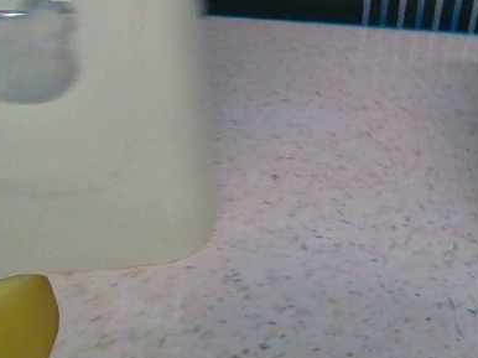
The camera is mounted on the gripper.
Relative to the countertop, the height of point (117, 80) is 0.104 m.
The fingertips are 0.108 m off the countertop.
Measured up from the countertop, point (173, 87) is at 0.096 m.
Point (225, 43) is 0.000 m above the countertop.
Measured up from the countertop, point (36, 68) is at 0.111 m.
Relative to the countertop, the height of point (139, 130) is 0.080 m.
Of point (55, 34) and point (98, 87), point (98, 87) is lower.
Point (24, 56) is 0.116 m above the countertop.
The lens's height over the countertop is 0.188 m.
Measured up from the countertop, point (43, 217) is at 0.039 m.
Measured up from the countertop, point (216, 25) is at 0.000 m.
